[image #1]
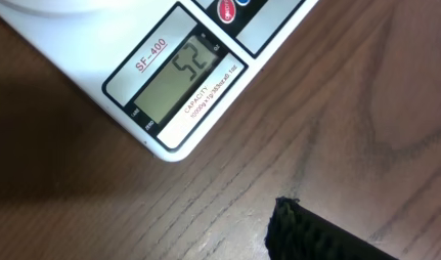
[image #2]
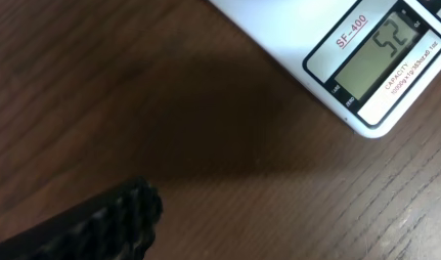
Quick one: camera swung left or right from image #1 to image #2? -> left
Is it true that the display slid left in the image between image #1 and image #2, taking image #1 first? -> no
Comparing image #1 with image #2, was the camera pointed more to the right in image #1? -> yes
